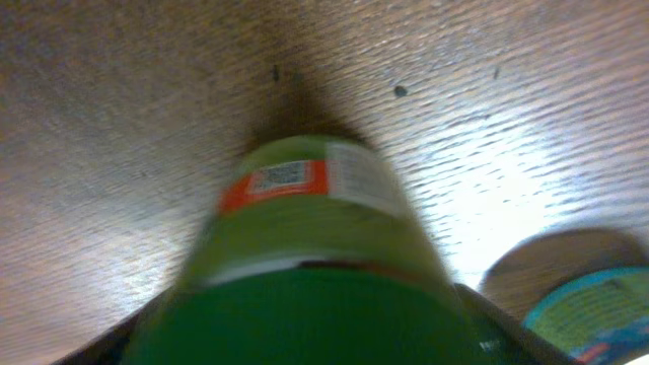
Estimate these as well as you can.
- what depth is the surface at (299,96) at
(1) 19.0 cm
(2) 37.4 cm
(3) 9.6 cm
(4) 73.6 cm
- 3
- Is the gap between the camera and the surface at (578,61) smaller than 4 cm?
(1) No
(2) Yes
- 1
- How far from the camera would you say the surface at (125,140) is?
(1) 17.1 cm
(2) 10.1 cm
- 2
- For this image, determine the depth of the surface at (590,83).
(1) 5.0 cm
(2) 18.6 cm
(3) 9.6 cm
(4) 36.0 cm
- 3
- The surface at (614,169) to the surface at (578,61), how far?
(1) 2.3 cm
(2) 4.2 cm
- 2
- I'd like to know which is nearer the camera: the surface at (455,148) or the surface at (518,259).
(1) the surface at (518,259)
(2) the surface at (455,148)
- 2
